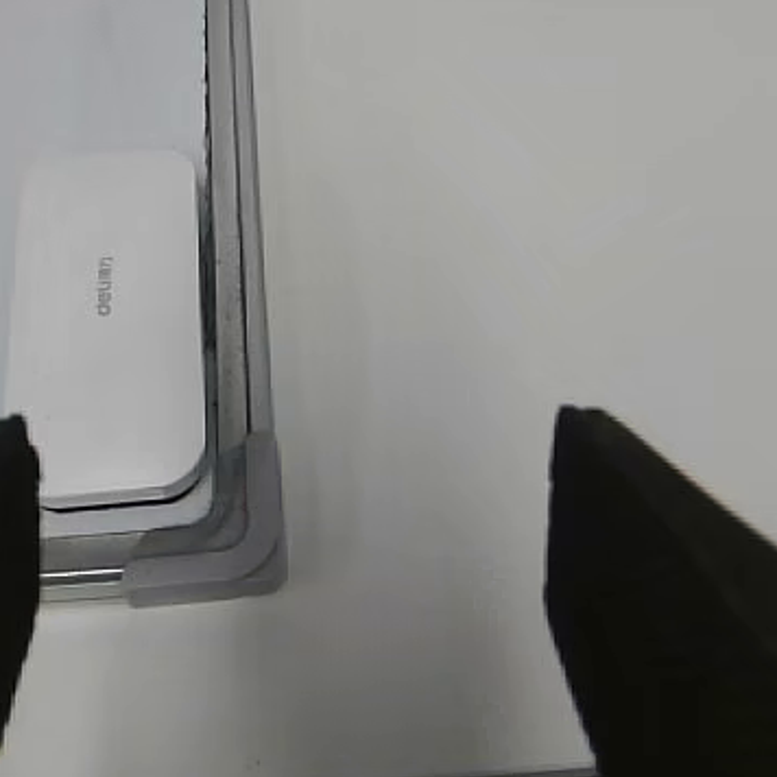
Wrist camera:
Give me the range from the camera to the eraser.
About 348 millimeters.
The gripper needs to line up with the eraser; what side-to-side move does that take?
55 millimeters left, approximately.
